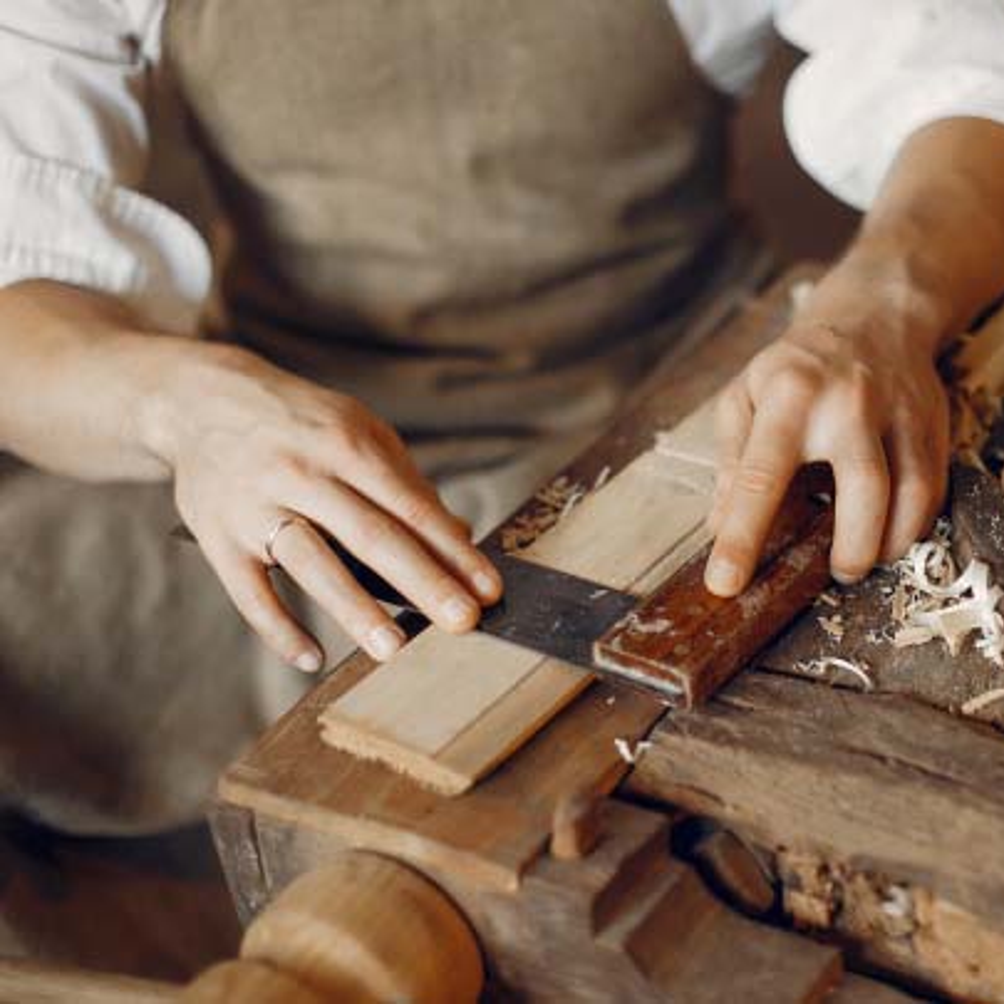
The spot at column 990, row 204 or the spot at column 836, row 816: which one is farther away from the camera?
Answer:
The spot at column 990, row 204
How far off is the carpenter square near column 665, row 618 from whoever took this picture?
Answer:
39.2 inches
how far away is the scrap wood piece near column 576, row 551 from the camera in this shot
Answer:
42.4 inches
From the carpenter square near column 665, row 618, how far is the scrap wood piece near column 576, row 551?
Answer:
3.9 inches
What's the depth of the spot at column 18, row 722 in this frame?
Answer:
51.0 inches
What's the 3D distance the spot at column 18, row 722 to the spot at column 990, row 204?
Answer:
24.7 inches
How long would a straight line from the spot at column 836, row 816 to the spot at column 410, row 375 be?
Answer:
23.5 inches
